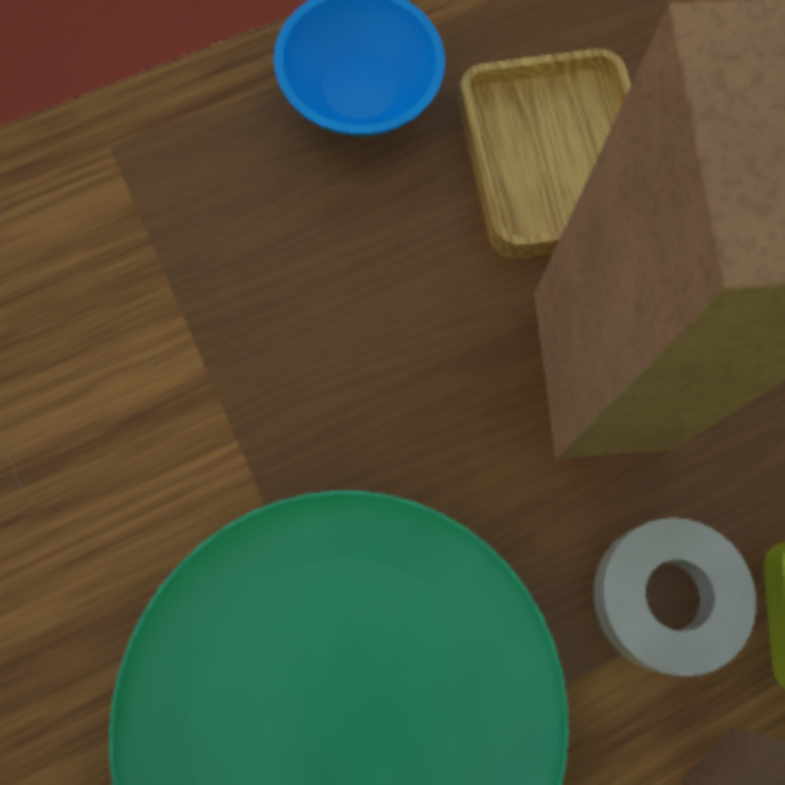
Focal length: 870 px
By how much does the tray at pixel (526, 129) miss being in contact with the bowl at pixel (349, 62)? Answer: 1.3 centimetres
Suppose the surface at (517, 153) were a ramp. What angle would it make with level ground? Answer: 0 degrees
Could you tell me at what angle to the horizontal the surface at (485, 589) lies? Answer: 24 degrees
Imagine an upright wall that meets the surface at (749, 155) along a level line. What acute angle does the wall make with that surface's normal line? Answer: 0 degrees
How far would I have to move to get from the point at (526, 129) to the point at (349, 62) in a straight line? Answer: 10.4 centimetres
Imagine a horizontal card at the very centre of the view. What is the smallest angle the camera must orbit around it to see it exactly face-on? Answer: 16 degrees
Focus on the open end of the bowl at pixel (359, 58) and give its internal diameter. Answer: 7.9 centimetres
